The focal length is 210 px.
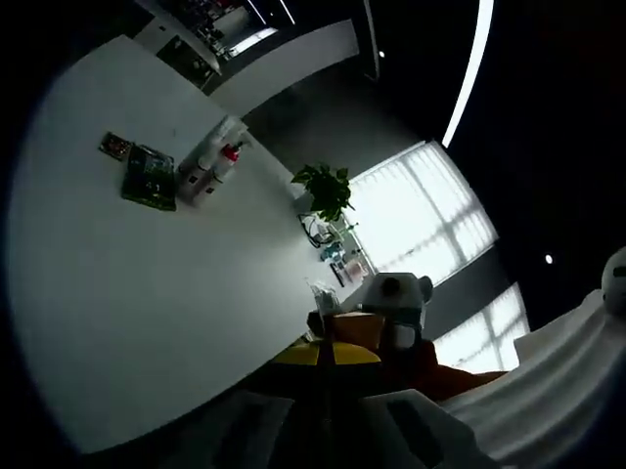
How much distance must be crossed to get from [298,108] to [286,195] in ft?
8.508

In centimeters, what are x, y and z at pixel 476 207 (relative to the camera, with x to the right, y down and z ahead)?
(210.5, -54.7, 221.6)

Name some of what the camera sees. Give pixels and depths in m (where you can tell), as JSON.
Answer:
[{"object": "potted plant", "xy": [325, 188], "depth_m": 1.163}, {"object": "dark green flat pack", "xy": [149, 179]}, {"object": "smaller dark card", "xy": [116, 147]}, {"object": "white tube", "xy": [196, 174], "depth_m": 0.314}]

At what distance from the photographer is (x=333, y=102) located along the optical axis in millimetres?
2702

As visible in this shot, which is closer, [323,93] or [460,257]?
[460,257]

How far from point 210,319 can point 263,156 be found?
1099 millimetres

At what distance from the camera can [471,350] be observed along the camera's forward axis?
82.51 inches

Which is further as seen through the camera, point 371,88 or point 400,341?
point 371,88

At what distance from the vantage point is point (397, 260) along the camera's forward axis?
8.029 ft

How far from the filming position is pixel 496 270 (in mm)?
2085

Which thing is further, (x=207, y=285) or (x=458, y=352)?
(x=458, y=352)

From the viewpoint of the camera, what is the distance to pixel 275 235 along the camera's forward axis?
0.696m

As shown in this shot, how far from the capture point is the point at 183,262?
0.913 ft

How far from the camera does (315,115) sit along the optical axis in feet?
9.007

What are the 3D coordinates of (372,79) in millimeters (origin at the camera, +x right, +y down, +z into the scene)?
(831, -2826, 2550)

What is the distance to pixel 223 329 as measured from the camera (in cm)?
28.5

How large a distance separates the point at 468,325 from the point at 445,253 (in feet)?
3.525

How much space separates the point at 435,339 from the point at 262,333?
8.774 ft
